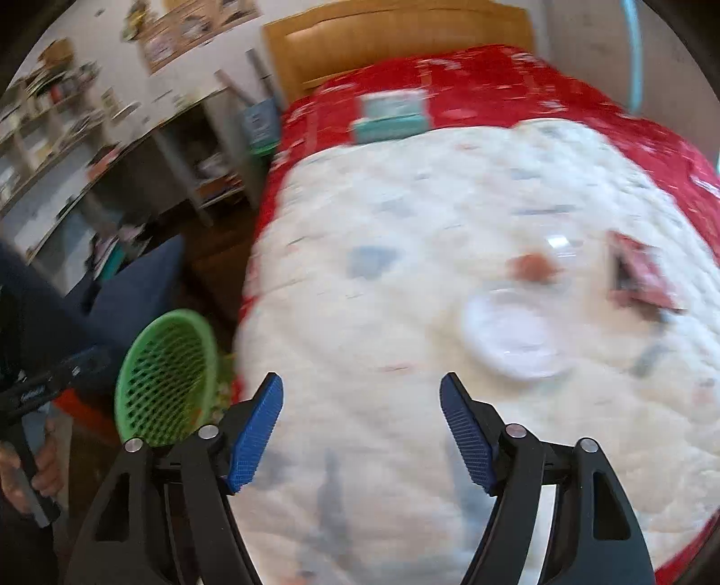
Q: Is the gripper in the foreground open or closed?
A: The gripper is open.
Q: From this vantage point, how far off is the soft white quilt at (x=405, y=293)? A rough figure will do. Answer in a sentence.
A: The distance between the camera and the soft white quilt at (x=405, y=293) comes out to 9 inches.
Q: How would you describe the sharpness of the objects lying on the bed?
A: Blurred and out of focus.
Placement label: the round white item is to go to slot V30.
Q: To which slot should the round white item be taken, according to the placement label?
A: The round white item should be taken to slot V30.
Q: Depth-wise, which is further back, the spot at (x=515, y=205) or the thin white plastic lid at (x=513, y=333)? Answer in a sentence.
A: Depth comparison of the spot at (x=515, y=205) and the thin white plastic lid at (x=513, y=333): the farther is the spot at (x=515, y=205).
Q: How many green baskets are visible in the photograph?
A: One green basket.
